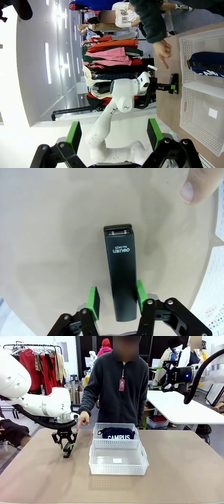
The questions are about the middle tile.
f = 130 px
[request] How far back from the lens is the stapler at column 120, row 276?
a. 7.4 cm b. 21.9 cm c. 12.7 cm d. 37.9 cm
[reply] c
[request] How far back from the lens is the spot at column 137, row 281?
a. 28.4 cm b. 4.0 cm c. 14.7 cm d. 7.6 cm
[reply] c
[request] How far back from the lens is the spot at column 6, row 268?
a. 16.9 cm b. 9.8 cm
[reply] a
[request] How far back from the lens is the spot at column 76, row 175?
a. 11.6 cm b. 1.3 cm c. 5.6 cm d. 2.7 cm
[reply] a
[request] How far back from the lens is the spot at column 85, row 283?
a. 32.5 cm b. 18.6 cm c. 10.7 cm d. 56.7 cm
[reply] b
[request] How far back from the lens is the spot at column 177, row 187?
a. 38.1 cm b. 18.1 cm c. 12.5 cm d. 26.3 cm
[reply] c
